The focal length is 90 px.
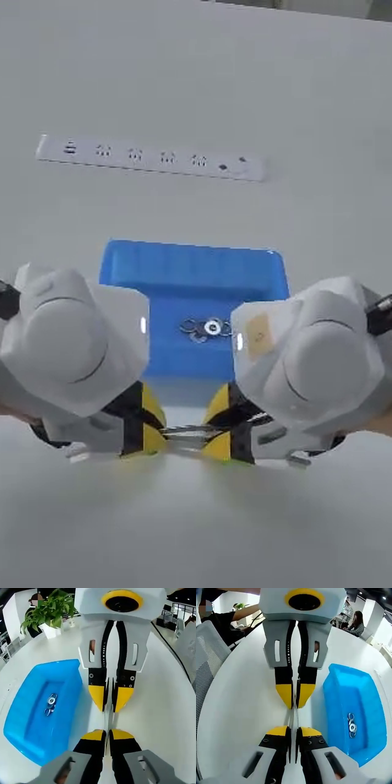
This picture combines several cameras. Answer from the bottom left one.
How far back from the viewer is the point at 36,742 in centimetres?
11.2

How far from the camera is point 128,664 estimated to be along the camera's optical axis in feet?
0.329

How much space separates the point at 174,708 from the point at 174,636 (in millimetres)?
4659

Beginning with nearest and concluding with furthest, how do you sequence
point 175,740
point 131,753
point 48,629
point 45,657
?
point 131,753 < point 175,740 < point 45,657 < point 48,629

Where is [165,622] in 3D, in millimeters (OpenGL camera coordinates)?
(3358, 3397, -2901)

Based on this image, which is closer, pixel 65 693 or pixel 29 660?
pixel 65 693

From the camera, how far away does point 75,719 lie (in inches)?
5.48

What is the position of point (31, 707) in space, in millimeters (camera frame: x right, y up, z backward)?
(-145, -45, -156)

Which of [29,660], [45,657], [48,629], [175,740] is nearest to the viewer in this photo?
[175,740]

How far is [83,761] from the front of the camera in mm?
46

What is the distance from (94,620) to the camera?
0.082 meters

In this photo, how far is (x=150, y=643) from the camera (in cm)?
28.0

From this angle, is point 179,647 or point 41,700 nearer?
point 41,700

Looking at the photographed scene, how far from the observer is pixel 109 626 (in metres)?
0.091

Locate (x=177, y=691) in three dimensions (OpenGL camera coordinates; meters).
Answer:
(0.164, -0.011, -0.139)

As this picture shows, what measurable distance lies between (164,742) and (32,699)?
0.257m

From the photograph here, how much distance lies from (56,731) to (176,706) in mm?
195

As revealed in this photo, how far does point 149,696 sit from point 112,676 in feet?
0.281

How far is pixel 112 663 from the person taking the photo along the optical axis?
0.220m

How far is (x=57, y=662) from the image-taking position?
0.163 m

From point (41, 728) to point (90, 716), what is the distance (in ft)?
0.320

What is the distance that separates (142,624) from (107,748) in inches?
6.54

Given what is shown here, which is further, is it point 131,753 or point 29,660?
point 29,660
